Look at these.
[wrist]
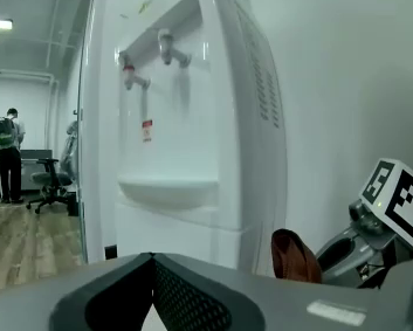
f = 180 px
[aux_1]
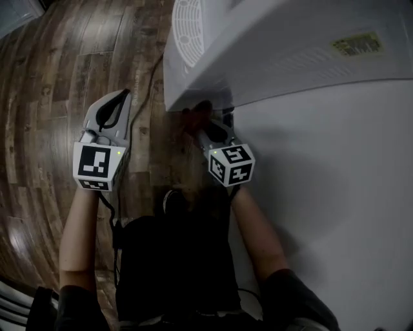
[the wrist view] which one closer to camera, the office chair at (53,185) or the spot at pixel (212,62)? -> The spot at pixel (212,62).
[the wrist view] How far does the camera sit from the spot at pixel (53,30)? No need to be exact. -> Approx. 193 centimetres.
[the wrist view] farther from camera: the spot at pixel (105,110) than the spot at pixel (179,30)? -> Yes.
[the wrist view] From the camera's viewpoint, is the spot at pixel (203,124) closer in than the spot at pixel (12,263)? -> Yes.
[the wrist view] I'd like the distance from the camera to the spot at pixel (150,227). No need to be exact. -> Approx. 28 centimetres.
